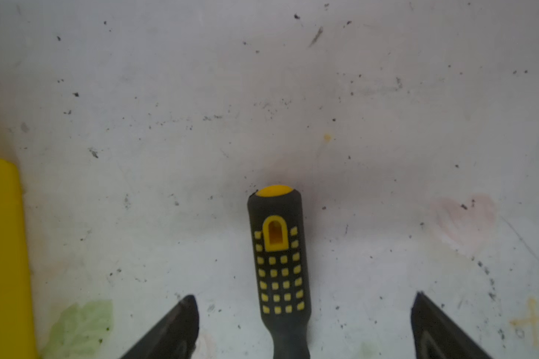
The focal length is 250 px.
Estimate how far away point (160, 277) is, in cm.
13.8
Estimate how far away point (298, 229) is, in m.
0.117
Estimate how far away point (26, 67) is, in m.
0.134
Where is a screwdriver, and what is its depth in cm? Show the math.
Position in the image: (275, 202)
Opposite edges: (257, 283), (308, 278)
Size in pixels = √((308 − 257)² + (283 − 278)²) = 51 px
Real size ≈ 2.4 cm
Depth = focal length × real size ÷ size in pixels = 250 × 2.4 ÷ 51 = 11.8 cm
